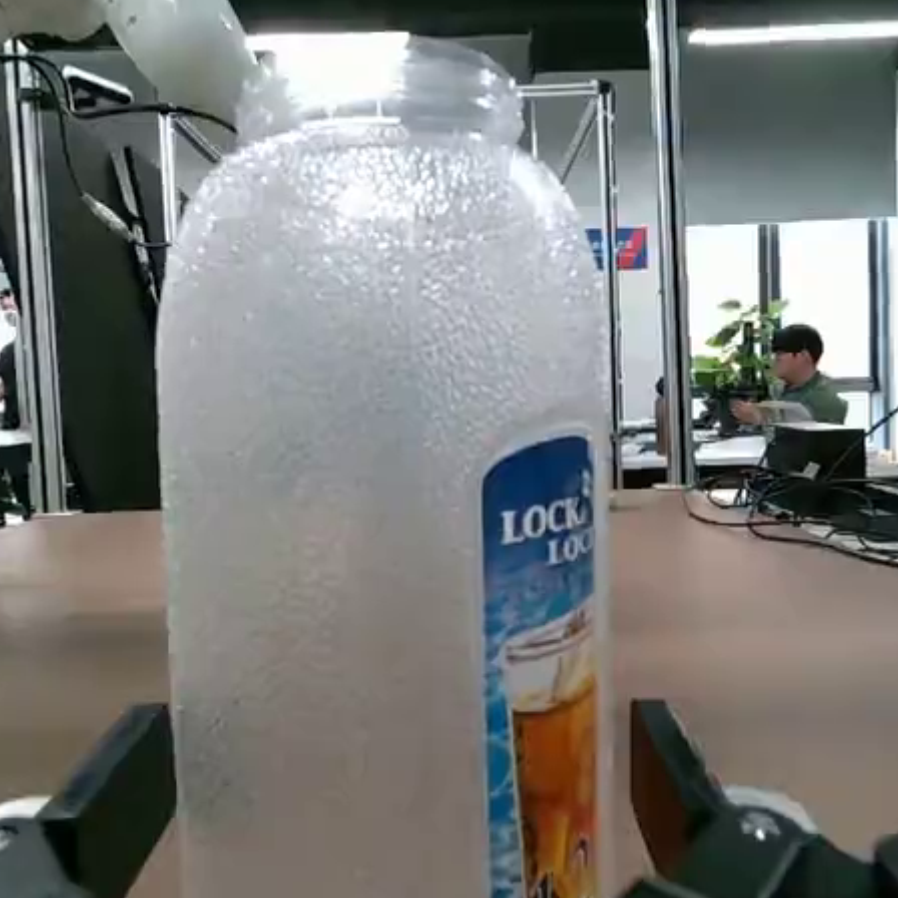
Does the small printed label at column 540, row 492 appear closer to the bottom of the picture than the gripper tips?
No.

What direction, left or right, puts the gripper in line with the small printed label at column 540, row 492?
I'm going with right.

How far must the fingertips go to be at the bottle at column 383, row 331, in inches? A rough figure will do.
3 in.

